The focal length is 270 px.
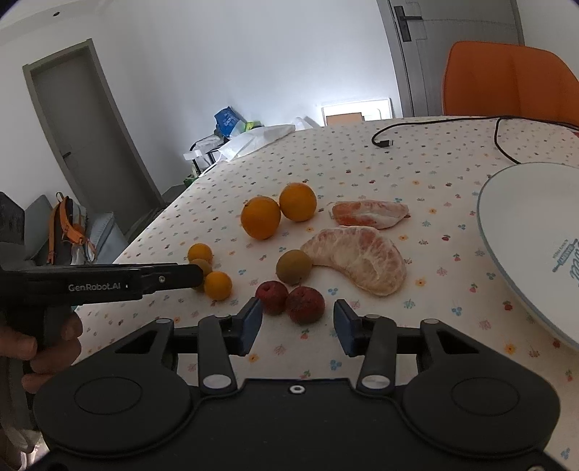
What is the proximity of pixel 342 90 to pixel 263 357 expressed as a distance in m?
1.731

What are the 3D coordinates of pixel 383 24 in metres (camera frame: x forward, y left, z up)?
(1.137, -0.501, 1.243)

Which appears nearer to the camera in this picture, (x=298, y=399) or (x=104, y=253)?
(x=298, y=399)

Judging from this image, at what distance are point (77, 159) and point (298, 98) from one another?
198.7 cm

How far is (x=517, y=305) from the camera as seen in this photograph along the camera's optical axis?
0.420ft

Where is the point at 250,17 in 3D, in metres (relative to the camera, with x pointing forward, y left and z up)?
(1.323, 0.310, 1.470)

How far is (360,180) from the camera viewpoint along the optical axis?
1.001 feet

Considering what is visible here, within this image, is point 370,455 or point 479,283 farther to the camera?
point 479,283

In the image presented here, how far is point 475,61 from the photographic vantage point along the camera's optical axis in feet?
1.507

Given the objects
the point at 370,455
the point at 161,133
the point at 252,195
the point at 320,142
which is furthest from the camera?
the point at 161,133

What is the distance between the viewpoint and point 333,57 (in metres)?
1.391

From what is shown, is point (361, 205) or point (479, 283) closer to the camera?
point (479, 283)

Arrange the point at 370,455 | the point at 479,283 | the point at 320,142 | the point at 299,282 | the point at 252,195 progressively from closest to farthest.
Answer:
the point at 370,455
the point at 479,283
the point at 299,282
the point at 252,195
the point at 320,142

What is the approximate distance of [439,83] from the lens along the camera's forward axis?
124.8cm

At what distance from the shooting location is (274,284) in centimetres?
18.9

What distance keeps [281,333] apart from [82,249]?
1571 mm

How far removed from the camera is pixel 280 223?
28.2cm

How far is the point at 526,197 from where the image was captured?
0.552 feet

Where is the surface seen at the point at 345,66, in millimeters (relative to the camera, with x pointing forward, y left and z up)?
(1407, -300, 1072)

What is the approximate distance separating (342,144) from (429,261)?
290 mm

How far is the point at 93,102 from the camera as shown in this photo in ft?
5.780

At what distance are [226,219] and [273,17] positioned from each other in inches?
66.94

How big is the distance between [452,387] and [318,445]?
34mm
